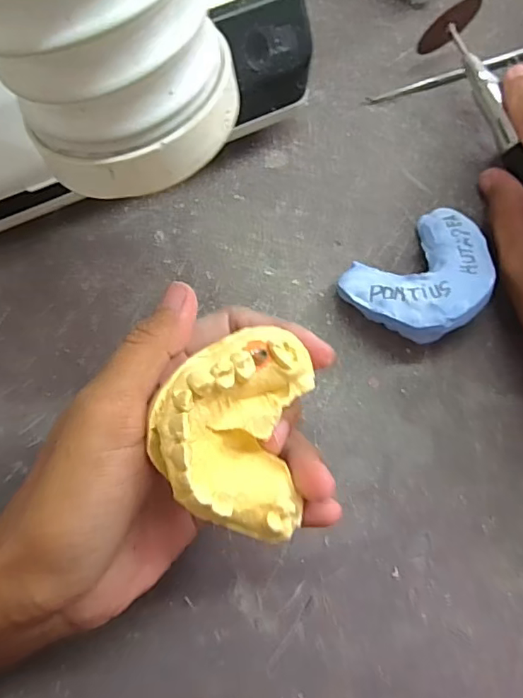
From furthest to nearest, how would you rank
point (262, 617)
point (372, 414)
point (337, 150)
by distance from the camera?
point (337, 150) → point (372, 414) → point (262, 617)

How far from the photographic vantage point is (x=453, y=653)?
0.773 ft

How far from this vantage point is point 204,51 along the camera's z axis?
0.145 meters

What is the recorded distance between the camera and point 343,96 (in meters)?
0.289

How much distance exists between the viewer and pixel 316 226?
273 millimetres

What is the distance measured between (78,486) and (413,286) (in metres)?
0.165

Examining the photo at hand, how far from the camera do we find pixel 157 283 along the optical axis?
260 mm

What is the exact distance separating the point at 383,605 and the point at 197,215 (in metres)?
0.205

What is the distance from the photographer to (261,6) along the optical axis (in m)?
0.217

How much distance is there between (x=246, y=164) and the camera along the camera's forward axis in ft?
0.914

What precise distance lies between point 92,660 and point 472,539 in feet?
0.586

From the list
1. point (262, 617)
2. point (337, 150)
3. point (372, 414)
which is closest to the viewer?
point (262, 617)

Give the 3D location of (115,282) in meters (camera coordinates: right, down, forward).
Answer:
(-0.072, -0.032, 0.256)

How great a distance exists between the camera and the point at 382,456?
253 mm

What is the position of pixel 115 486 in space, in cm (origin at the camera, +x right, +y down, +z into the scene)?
(-4.6, 4.3, 16.3)

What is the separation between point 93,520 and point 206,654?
11.0 centimetres

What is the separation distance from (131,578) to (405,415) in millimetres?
144

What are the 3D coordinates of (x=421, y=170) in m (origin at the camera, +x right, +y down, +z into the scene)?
(0.082, -0.091, 0.284)

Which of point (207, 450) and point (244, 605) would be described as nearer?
point (207, 450)

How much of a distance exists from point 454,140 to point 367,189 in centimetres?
5.4

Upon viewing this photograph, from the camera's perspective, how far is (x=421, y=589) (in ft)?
0.791

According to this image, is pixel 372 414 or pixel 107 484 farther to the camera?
pixel 372 414

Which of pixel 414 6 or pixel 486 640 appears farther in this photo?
pixel 414 6
